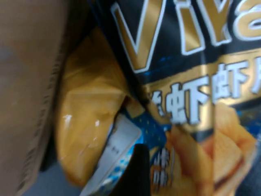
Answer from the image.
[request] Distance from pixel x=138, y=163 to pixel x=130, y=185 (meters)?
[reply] 0.014 metres
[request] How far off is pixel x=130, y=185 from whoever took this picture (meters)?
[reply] 0.078 metres
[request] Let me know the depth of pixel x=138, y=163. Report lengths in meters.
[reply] 0.091 metres
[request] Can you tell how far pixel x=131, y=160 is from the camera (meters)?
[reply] 0.096 metres
